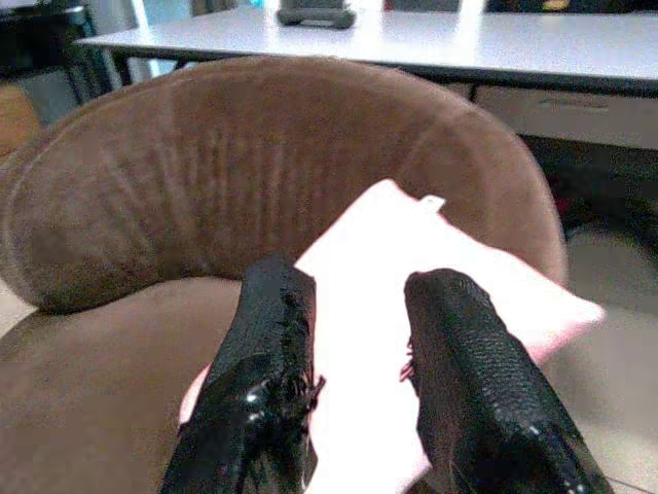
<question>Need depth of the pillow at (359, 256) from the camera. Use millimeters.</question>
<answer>About 402 mm</answer>
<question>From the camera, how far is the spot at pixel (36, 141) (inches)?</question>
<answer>About 26.3 in</answer>
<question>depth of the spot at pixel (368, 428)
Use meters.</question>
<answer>About 0.313 m</answer>
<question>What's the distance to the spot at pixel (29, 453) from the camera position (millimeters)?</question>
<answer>About 497 mm</answer>
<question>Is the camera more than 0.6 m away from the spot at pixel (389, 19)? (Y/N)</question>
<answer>Y</answer>
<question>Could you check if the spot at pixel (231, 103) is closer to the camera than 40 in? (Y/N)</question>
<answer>Y</answer>
